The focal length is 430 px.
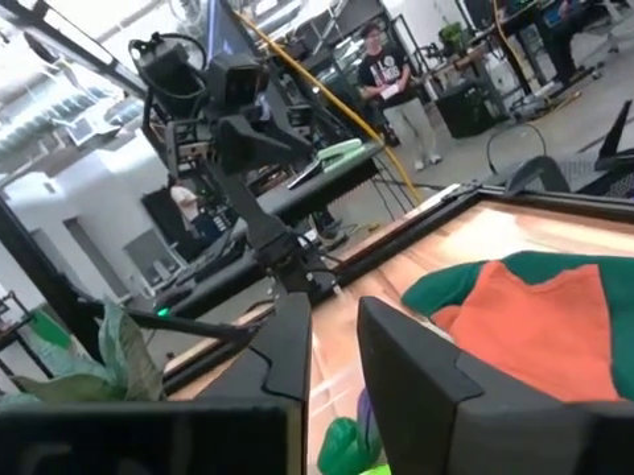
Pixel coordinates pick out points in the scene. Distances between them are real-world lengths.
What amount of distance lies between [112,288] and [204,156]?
4756mm

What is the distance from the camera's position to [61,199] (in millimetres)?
4453

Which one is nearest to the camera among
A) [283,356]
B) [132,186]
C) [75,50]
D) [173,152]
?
[283,356]

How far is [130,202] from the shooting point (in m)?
4.675

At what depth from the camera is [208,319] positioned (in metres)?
1.077

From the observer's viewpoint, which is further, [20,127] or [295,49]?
[295,49]

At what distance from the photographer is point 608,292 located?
399mm

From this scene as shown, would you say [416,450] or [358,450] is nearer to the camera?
[416,450]

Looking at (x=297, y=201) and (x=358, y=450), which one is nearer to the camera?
(x=358, y=450)

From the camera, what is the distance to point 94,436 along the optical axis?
0.113 feet

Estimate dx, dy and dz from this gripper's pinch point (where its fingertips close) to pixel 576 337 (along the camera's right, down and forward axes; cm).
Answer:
(21.7, 6.5, 26.8)

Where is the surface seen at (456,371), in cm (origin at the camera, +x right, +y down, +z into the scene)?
(2.2, 2.1, 6.9)

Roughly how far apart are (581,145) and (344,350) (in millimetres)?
3375

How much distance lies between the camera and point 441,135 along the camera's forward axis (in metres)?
5.807

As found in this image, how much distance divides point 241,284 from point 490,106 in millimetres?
4692

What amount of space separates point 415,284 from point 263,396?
57.9 cm

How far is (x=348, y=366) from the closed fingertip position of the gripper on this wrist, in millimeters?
462

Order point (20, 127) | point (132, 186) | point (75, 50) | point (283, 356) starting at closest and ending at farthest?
point (283, 356) < point (75, 50) < point (20, 127) < point (132, 186)

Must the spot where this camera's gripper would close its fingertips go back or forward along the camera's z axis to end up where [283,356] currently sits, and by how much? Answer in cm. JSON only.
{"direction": "back", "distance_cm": 3.8}

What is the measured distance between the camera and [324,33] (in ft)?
15.831

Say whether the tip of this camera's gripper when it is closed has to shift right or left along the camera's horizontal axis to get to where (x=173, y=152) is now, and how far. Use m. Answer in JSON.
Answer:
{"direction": "left", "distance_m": 0.142}

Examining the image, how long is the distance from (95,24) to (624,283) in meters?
4.251

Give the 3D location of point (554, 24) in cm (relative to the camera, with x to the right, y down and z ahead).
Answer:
(237.7, -214.6, 447.7)

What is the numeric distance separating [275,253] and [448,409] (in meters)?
0.690

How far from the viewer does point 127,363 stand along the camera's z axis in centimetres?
41.3

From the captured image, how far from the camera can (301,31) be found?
480.7 cm

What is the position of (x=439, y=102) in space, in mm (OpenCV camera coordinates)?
(1429, -1595, 5170)
